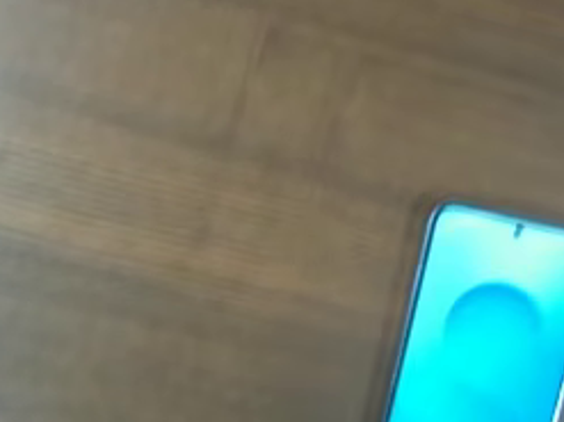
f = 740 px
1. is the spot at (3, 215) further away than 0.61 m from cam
No.
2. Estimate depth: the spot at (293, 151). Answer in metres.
0.281 m.
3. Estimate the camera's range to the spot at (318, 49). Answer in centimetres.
28.2 cm.
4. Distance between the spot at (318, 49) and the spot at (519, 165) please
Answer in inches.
3.6 in.
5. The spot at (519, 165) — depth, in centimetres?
29.6 cm.
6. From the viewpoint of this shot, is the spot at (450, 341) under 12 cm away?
No.
